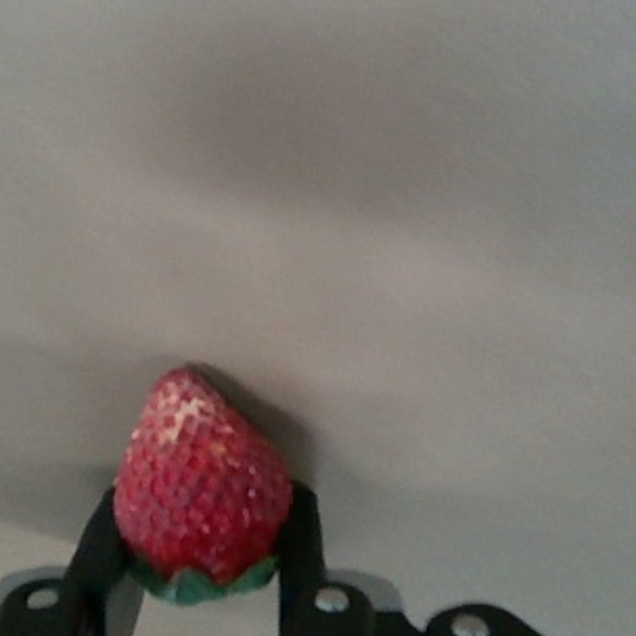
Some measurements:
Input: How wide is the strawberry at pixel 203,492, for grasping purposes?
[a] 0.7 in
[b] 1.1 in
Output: [b]
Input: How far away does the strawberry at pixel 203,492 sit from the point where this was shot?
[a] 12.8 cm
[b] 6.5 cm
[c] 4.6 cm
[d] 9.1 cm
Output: [a]
